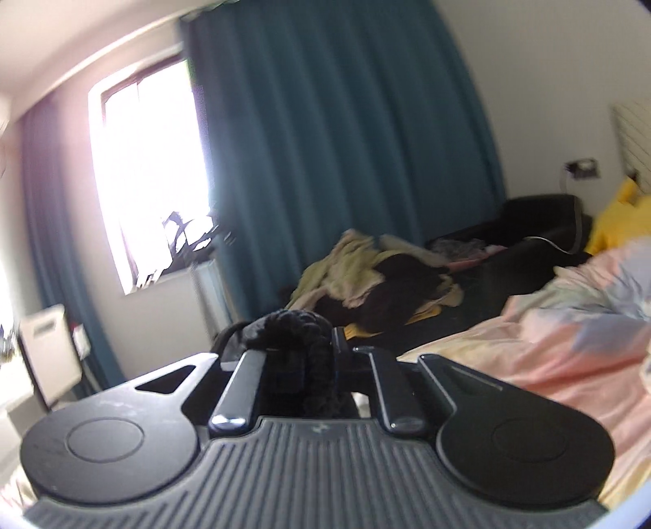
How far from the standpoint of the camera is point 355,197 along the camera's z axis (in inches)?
59.49

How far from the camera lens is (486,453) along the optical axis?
42 mm

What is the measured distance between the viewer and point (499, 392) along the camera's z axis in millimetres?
60

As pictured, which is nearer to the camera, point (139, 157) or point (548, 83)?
point (548, 83)

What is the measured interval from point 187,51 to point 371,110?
1094 millimetres

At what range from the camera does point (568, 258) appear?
0.827 metres

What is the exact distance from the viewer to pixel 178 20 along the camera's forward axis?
1252 mm

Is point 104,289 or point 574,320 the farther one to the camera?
point 104,289

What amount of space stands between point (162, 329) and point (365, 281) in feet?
4.007

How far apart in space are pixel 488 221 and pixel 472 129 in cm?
56.6

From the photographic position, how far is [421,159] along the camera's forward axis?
59.39 inches

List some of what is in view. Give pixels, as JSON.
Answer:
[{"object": "bright window", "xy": [147, 171]}]

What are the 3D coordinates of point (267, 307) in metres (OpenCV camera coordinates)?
(-0.260, 0.220, 1.512)

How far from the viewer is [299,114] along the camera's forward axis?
4.703 feet

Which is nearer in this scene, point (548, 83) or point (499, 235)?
point (548, 83)

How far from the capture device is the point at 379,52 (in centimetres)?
140.4

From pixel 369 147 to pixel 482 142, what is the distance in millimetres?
730

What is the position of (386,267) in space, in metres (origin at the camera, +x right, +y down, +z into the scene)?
(0.263, 0.015, 1.169)
